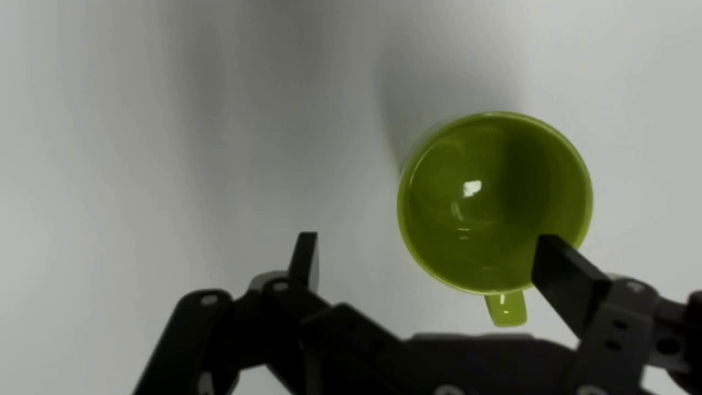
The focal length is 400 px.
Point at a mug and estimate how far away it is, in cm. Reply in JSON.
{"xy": [488, 203], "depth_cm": 27.1}
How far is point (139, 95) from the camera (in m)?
0.290
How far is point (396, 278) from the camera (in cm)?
29.6
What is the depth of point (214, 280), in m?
0.317
